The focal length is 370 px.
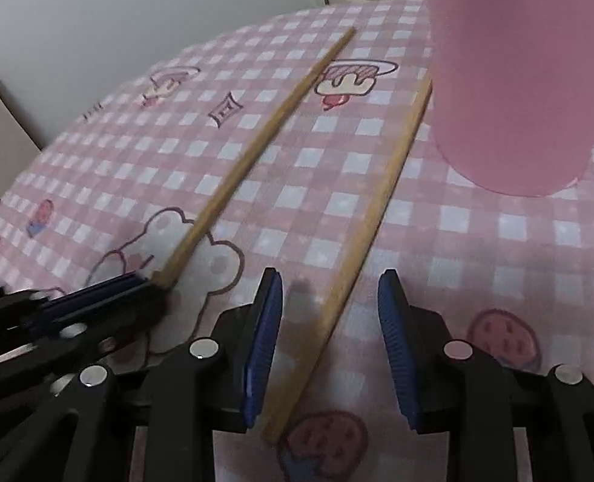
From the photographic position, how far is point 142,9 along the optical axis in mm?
1136

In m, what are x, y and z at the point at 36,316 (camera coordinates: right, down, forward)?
(-0.095, 0.031, 0.111)

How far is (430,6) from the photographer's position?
0.356 ft

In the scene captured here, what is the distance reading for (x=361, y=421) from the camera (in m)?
0.110

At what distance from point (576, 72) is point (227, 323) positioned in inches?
4.98

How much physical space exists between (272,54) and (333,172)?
13.4cm

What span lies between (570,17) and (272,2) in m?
1.638

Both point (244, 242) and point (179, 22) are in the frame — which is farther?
point (179, 22)

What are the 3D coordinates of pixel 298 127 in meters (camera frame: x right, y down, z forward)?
(0.001, -0.060, 0.193)

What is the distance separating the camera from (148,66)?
1311 millimetres

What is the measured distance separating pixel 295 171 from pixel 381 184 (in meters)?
0.042

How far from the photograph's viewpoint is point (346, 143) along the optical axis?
176mm

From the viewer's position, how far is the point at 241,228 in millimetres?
165

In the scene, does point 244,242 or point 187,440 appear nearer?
point 187,440

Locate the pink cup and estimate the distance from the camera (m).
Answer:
(529, 52), 0.083 m

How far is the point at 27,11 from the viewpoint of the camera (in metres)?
0.888

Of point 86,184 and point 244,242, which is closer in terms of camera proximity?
point 244,242

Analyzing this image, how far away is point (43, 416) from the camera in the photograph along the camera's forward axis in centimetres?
6.0
